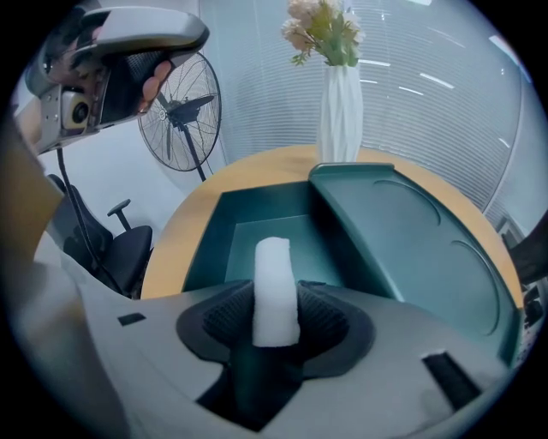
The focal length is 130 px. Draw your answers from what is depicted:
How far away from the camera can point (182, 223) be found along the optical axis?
20.9 cm

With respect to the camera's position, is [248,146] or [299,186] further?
[248,146]

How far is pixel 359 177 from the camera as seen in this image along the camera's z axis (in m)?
0.131

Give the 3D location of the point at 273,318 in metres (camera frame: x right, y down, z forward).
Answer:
(-0.001, 0.089, 0.097)

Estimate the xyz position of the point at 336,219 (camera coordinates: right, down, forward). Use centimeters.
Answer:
(4.9, 0.2, 9.7)

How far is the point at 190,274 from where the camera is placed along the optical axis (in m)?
0.084

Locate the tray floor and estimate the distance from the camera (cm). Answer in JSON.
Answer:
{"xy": [247, 232], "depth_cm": 17.3}

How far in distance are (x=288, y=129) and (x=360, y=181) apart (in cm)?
82.5

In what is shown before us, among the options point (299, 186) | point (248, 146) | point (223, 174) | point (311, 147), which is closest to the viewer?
point (299, 186)

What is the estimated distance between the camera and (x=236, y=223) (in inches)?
7.33

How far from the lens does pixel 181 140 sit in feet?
2.365

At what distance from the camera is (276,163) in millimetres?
395

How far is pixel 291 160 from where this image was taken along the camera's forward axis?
40.5cm

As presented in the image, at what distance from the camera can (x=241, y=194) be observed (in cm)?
15.2

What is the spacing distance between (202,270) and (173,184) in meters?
1.337

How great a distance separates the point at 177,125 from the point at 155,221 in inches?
36.15

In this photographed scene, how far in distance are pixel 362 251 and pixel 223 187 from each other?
12.09 inches

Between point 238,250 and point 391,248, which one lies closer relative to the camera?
point 391,248
